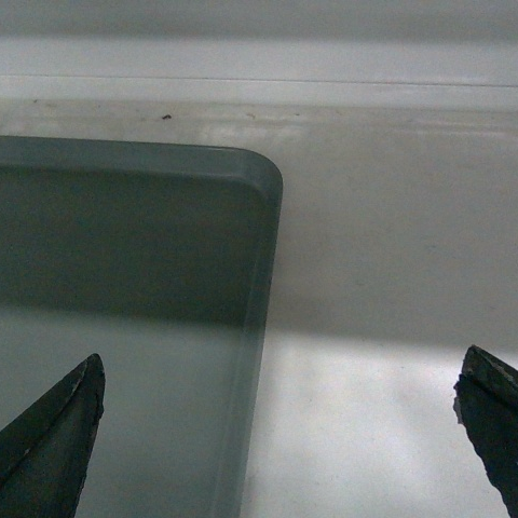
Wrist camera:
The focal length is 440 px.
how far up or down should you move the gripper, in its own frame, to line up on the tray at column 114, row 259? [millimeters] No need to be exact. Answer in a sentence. For the arm to point straight at the tray at column 114, row 259, its up/down shift in gripper coordinates is 43 mm down.
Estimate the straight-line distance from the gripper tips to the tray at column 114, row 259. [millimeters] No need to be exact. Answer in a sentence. The separation between the fingertips and the tray at column 114, row 259 measures 152 mm.
